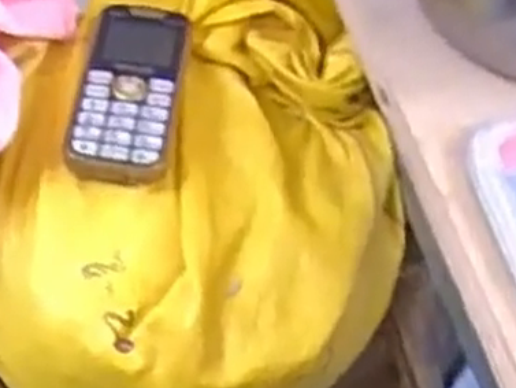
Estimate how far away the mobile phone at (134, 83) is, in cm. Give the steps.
Edge pixels: (142, 6), (113, 183)
Physical size parallel to the image plane ≈ 10.4 cm
Apparent size = √((142 - 113)² + (183 - 6)²) = 179 px
Focal length ≈ 940 px
Distance from the camera = focal length × physical size / apparent size = 940 × 10.4 / 179 = 54.6 cm
